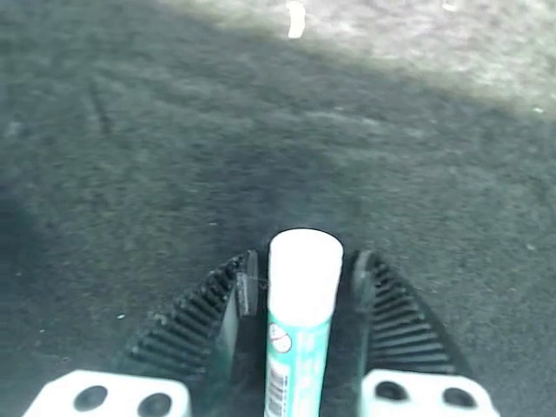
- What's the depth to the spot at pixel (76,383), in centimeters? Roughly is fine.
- 7 centimeters
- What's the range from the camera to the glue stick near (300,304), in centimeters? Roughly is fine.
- 11 centimeters
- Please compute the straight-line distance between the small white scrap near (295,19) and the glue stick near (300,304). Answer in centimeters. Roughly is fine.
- 8 centimeters
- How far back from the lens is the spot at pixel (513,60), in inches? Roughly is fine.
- 4 inches
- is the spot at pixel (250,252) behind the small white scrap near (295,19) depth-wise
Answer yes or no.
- Yes
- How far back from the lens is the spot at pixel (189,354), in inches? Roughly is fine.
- 4 inches
